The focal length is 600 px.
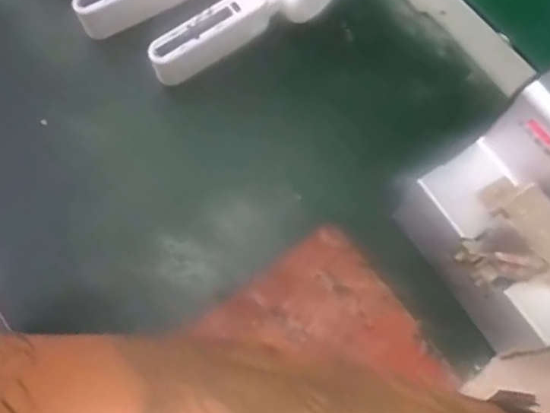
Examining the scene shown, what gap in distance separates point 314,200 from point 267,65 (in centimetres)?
11.5

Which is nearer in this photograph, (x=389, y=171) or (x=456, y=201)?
(x=456, y=201)

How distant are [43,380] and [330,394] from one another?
0.125 metres

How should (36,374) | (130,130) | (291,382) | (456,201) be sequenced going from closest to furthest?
(36,374) → (291,382) → (456,201) → (130,130)

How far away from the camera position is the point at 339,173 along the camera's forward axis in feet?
1.581

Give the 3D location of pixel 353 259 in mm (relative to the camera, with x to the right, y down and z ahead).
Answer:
(51, 34, 397)

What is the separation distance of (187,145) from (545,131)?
0.844 feet

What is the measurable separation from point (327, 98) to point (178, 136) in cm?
12.3

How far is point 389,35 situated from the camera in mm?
492

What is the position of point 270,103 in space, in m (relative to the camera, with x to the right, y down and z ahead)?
(-0.004, -0.083, 0.480)

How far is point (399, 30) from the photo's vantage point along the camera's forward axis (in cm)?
49.4

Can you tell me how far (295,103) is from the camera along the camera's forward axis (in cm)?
48.2

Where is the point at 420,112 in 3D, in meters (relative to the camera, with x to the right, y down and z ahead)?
(0.118, -0.077, 0.482)

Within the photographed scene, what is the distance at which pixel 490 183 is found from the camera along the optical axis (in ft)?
1.227

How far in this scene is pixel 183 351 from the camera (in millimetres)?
267

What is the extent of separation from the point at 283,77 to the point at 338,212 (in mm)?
116

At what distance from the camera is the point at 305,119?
0.483 metres

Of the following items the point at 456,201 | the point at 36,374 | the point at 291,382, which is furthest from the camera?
the point at 456,201

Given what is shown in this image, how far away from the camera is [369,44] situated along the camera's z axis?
1.610 feet

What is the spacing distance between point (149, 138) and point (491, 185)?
9.80 inches

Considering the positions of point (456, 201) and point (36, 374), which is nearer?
point (36, 374)

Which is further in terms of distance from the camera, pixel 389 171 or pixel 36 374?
pixel 389 171

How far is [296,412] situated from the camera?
0.269m
